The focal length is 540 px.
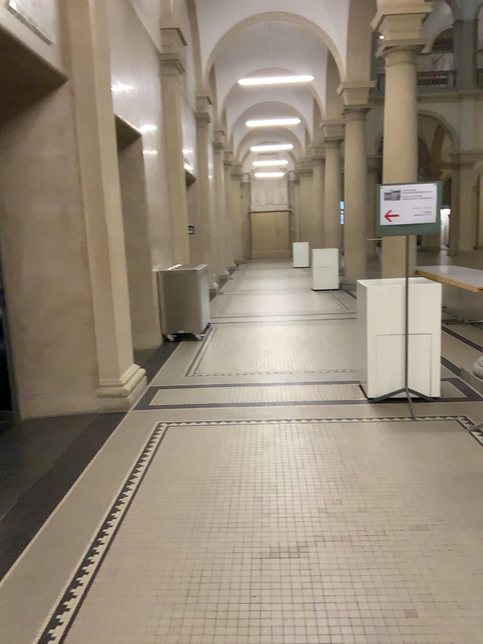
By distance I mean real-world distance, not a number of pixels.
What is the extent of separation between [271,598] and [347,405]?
2512mm

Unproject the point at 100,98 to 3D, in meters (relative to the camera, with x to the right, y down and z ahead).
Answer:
(-1.16, -1.82, 4.40)

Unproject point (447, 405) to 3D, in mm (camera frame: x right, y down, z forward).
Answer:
(1698, 702, 4438)

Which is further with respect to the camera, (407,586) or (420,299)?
(420,299)

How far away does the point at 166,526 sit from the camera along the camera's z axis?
109 inches

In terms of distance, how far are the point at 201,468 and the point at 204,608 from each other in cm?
131

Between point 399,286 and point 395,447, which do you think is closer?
point 395,447

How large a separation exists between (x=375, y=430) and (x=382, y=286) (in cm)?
123

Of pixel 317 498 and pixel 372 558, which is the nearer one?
pixel 372 558

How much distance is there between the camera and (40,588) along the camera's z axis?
232cm

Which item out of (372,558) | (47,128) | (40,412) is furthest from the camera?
(40,412)

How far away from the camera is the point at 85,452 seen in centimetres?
371

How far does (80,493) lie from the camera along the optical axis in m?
3.16

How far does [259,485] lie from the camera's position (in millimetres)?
3162

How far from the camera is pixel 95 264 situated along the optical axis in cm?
455

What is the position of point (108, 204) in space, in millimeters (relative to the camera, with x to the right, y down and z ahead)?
(-1123, -972, 4484)

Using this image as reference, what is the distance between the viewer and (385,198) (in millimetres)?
4219

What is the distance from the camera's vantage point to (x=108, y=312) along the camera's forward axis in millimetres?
4668

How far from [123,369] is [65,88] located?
242 cm

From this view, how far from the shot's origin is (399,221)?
4160 mm

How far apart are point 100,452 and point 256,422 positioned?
1210 mm

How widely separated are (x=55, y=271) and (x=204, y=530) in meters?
2.64

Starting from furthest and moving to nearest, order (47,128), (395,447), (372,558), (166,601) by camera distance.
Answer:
(47,128) → (395,447) → (372,558) → (166,601)
